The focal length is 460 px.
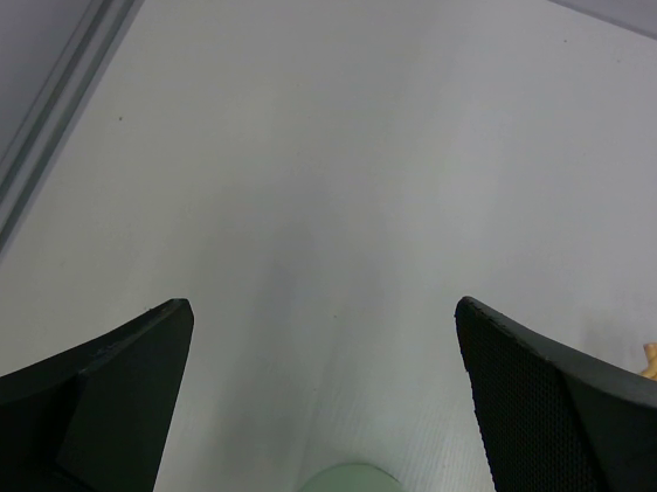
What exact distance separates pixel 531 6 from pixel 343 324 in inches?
15.28

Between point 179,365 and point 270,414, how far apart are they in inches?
9.09

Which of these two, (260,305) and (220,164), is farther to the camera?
(220,164)

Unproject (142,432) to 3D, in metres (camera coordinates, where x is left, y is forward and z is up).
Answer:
(0.047, 0.112, -0.047)

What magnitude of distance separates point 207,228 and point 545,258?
299 mm

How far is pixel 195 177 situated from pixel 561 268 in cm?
33.3

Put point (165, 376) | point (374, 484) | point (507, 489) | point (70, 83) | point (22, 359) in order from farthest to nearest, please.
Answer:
1. point (70, 83)
2. point (22, 359)
3. point (374, 484)
4. point (165, 376)
5. point (507, 489)

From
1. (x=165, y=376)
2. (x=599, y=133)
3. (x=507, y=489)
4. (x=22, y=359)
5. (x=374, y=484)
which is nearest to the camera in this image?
(x=507, y=489)

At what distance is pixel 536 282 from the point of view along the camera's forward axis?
406 millimetres

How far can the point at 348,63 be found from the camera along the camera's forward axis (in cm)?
43.6

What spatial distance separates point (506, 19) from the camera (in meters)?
0.47

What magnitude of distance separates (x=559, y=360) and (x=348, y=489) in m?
0.25

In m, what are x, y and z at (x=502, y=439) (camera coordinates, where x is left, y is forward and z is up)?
(-0.042, 0.109, -0.047)

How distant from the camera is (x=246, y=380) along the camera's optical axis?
1.162ft

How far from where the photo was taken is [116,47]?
0.41 meters

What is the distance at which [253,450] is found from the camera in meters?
0.34

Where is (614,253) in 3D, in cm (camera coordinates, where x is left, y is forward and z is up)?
(-26.3, 42.3, -0.7)

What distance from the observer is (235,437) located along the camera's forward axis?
13.51 inches

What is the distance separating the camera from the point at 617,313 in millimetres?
409

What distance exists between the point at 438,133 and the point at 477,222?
0.09 meters

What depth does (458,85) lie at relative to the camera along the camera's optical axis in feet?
1.46

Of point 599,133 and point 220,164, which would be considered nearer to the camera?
point 220,164

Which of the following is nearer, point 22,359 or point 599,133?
point 22,359
